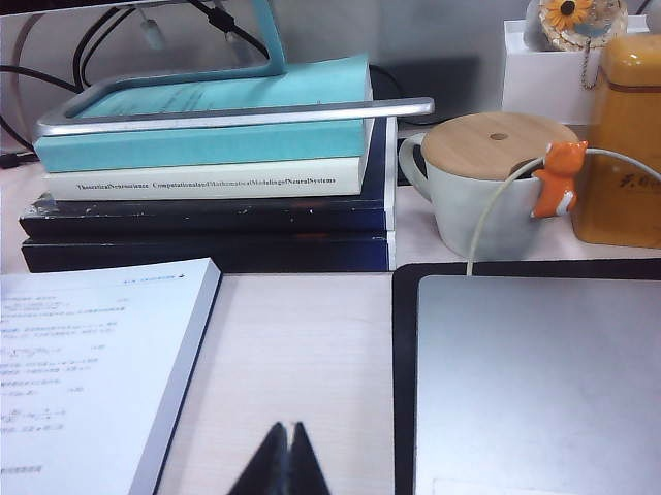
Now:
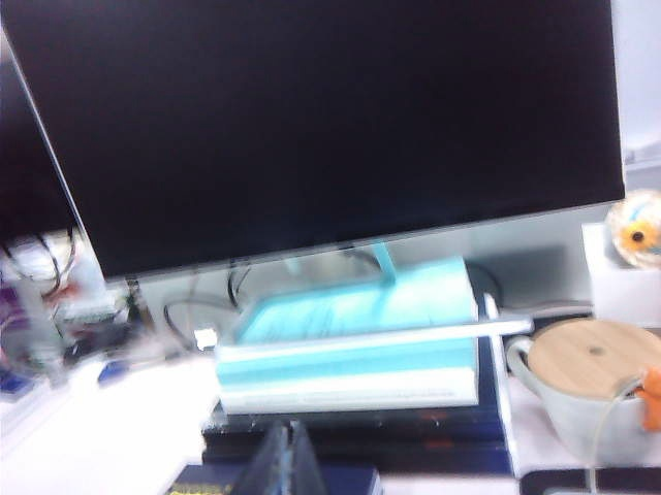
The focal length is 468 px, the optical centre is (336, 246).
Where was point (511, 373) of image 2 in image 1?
[402, 184]
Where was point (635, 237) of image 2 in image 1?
[565, 9]
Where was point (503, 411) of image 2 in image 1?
[387, 201]
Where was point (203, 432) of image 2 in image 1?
[22, 218]
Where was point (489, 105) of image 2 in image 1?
out of view
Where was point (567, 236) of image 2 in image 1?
[483, 46]
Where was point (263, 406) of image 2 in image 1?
[103, 193]
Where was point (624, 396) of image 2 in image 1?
[520, 174]
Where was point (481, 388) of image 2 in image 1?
[367, 178]
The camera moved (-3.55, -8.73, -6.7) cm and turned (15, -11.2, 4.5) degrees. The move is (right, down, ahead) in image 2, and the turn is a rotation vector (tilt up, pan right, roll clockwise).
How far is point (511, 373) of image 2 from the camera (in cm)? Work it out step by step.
Same point in image 1: (402, 184)
Lens distortion: small
With the camera's turn undone = (402, 184) rotated by (-15, 11.2, -4.5) degrees = (499, 298)
Disparity in y = 298 - 373 = -75 px
Pixels from centre = 298 - 246 = 52 px
Depth = (focal length * move down - pixels from centre * move ahead) / disparity = (468 * (-8.73) - 52 * (-6.7)) / (-75) = (-4085.64 - (-348.4)) / (-75) = -3737.24 / (-75) = 49.8 cm
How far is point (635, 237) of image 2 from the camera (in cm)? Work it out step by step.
Same point in image 1: (565, 9)
Lens distortion: small
With the camera's turn undone = (565, 9) rotated by (-15, 11.2, -4.5) degrees = (645, 110)
Disparity in y = 110 - 237 = -127 px
Pixels from centre = 110 - 246 = -136 px
Depth = (focal length * move down - pixels from centre * move ahead) / disparity = (468 * (-8.73) - (-136) * (-6.7)) / (-127) = (-4085.64 - 911.2) / (-127) = -4996.84 / (-127) = 39.3 cm
